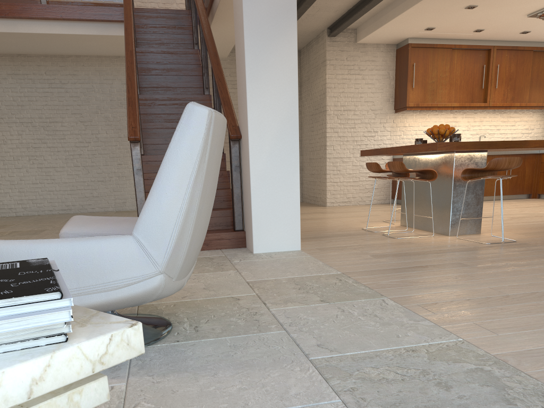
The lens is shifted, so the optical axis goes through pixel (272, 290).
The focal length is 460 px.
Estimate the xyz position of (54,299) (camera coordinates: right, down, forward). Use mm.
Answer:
(-315, 13, 673)

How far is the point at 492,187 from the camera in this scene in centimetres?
876

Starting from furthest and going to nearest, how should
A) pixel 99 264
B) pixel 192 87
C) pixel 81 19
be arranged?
pixel 81 19 > pixel 192 87 > pixel 99 264

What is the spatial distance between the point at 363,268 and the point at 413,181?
2030 millimetres

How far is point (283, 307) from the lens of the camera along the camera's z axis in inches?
99.8

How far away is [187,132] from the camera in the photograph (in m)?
1.73

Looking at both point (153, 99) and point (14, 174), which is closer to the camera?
point (153, 99)

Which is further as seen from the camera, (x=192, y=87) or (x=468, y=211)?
(x=192, y=87)

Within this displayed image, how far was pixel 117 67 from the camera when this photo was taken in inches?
343

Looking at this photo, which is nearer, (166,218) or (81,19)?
(166,218)

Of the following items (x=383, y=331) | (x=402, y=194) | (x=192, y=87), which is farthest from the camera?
(x=192, y=87)

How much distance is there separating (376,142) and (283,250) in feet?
17.5

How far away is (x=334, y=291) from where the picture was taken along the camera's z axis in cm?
283

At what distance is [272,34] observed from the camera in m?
3.78

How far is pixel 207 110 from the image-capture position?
173 centimetres

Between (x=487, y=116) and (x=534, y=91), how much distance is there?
0.88 metres

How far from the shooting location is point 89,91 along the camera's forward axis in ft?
28.6

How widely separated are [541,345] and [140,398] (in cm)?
160

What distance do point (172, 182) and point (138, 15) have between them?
698 centimetres

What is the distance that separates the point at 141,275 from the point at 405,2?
6.64 m

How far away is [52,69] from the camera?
849 centimetres

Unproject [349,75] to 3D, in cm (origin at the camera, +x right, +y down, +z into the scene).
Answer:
(138, -382, 823)

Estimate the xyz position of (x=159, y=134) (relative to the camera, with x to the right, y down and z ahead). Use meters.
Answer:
(-1.33, -1.85, 5.47)
